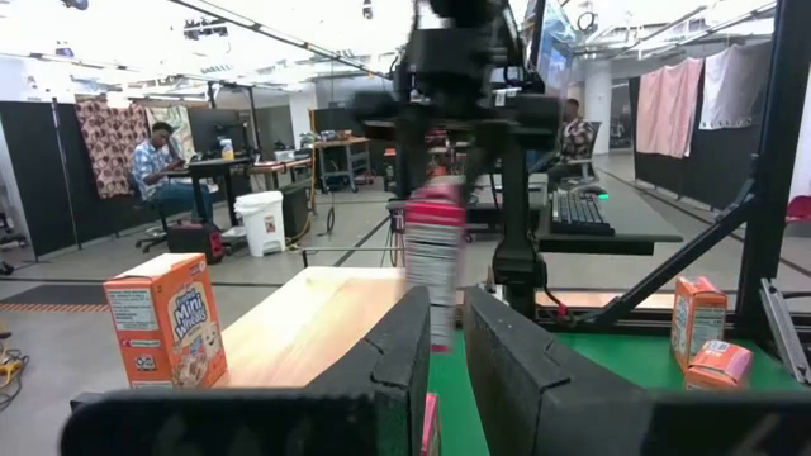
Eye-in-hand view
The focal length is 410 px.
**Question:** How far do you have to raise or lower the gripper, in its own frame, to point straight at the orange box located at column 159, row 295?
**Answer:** down 101 mm

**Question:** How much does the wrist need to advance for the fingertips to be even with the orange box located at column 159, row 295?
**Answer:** 186 mm

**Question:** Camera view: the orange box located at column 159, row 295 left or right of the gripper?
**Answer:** left

